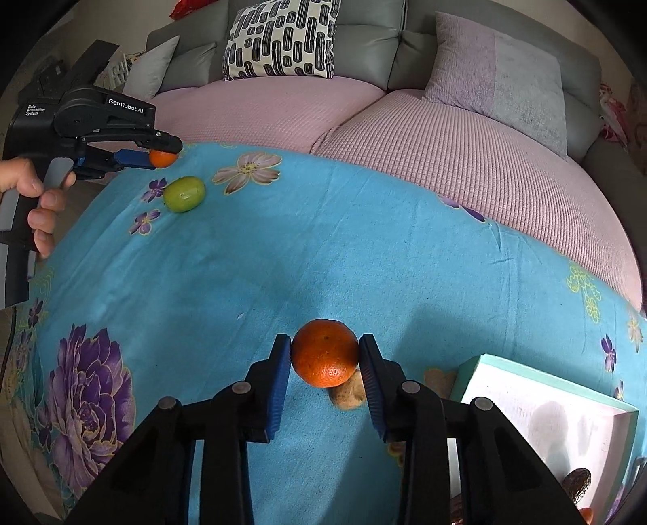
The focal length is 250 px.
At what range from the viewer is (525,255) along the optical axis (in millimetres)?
194

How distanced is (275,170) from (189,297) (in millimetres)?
172

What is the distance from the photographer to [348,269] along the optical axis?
0.636 feet

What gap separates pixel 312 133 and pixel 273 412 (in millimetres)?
428

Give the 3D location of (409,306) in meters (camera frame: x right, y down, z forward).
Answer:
(0.065, 0.022, 0.176)

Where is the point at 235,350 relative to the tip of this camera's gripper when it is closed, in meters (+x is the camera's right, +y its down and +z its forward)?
(-0.062, 0.015, 0.033)

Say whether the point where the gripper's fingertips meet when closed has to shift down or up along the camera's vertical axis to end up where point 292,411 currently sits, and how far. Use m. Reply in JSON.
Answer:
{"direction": "down", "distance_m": 0.049}

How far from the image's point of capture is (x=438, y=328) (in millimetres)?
166

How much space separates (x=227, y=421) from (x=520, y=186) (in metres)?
0.412

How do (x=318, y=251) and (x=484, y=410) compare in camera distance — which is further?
(x=318, y=251)

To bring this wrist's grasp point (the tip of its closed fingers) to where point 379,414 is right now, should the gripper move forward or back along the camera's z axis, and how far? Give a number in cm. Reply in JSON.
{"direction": "back", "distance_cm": 5.5}

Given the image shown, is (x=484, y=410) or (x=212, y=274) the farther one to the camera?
(x=212, y=274)

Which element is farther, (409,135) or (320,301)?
(409,135)

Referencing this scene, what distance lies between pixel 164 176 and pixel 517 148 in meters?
0.606

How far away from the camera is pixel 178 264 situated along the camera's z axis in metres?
0.203

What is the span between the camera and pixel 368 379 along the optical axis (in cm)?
9.7

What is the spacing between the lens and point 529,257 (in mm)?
192

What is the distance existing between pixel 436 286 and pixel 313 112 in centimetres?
41.2

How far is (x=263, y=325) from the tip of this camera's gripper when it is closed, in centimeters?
6.1

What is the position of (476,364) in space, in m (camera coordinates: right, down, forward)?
(0.090, 0.050, 0.118)

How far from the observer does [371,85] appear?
594mm

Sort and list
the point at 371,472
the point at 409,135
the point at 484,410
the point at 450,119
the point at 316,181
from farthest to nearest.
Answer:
1. the point at 450,119
2. the point at 409,135
3. the point at 316,181
4. the point at 371,472
5. the point at 484,410

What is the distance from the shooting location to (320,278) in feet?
0.626

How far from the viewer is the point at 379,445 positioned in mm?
127

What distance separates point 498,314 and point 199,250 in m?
0.269

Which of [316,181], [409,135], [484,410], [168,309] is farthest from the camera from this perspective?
[409,135]

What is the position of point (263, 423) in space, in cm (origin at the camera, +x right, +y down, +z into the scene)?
(-1.8, 4.5, 6.6)
